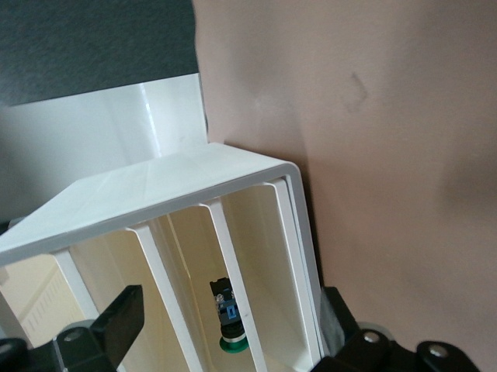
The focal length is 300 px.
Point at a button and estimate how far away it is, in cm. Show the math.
Location: (228, 325)
Endpoints: (217, 279), (236, 352)
Apparent size = sqrt((236 - 217)^2 + (352 - 279)^2) = 75 px
Actual size ≈ 8.8 cm
Depth = focal length * actual size / apparent size = 300 * 8.8 / 75 = 35.2 cm
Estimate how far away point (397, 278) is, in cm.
20.7
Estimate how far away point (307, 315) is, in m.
0.34
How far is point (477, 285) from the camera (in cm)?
15.0
